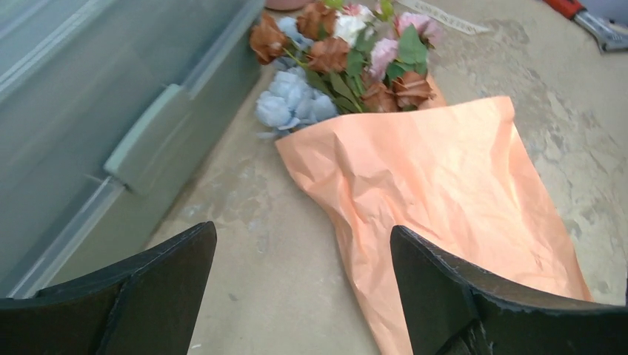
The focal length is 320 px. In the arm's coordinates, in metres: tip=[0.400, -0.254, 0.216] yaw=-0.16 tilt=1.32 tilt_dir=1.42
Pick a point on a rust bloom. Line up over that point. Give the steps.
Rust bloom: at (269, 40)
Going straight down, the gripper lands at: (312, 293)
Gap right in the image ≈ -0.048 m
Gap up in the image ≈ 0.248 m
Image right, in the arm's axes = (cos(yaw), sin(yaw)) = (cos(-0.16), sin(-0.16)) = (0.987, -0.159)
Image up, in the arm's axes = (-sin(yaw), cos(yaw)) = (0.159, 0.987)
Move = gap right × image right + gap up × image up = -0.048 × (0.987, -0.159) + 0.248 × (0.159, 0.987) = (-0.008, 0.252) m
Target = tip + move = (0.400, -0.254) + (-0.008, 0.252) = (0.392, -0.002) m
Length of the move = √((-0.008)² + 0.252²) = 0.252 m
Lined up before the move (within 0.02 m)? 0.252 ≥ 0.02, so no
